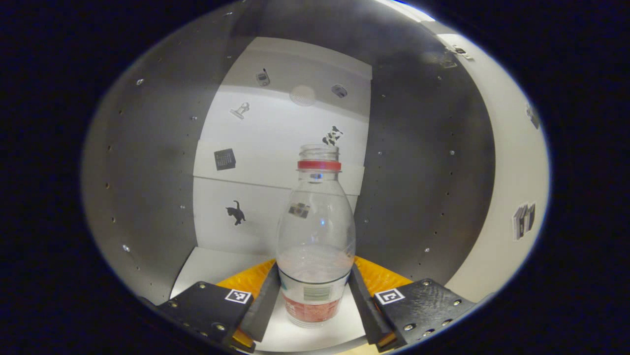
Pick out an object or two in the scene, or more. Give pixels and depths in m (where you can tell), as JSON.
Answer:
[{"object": "cabinet", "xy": [147, 162]}, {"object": "bottle", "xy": [315, 236], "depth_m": 0.095}]

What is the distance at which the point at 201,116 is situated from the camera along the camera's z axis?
21.4cm

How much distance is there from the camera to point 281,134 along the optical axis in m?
0.298

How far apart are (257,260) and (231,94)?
0.398 metres

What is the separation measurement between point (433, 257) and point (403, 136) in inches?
9.57

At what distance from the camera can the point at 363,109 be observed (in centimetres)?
35.8

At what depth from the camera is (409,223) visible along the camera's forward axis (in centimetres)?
21.7

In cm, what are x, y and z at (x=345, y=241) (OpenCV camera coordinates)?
(2.1, 4.9, 10.0)

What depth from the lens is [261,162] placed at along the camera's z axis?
29.1 cm

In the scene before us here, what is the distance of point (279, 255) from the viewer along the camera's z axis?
0.105 meters

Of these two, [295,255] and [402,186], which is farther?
[402,186]

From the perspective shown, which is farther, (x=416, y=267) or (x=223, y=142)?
(x=223, y=142)

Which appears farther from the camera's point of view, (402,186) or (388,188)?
(388,188)

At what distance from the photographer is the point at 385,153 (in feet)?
0.989

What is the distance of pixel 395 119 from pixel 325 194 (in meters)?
0.284

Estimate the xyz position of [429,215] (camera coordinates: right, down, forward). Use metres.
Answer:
(0.172, 0.061, 0.184)

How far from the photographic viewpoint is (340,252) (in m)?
0.097

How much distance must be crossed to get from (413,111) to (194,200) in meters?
0.474
